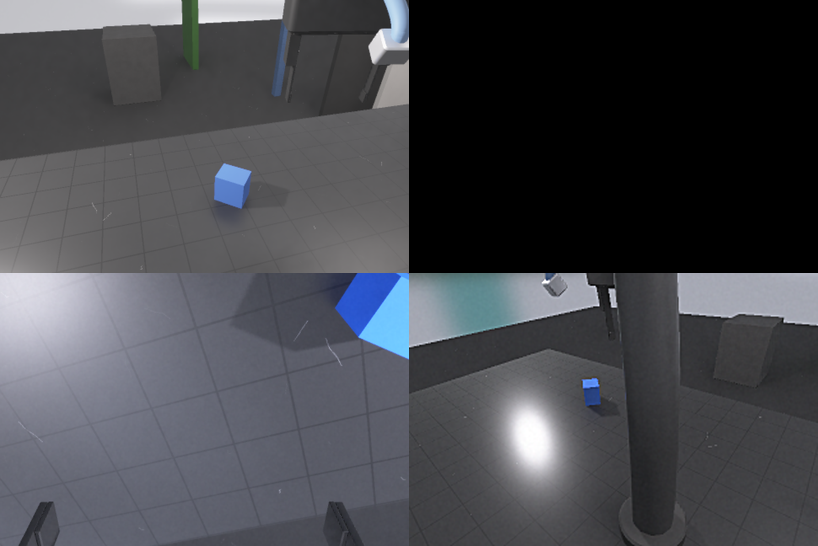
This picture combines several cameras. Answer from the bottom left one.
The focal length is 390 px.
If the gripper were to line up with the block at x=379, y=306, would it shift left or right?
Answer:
Right.
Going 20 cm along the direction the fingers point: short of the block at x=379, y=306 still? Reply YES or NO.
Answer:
NO.
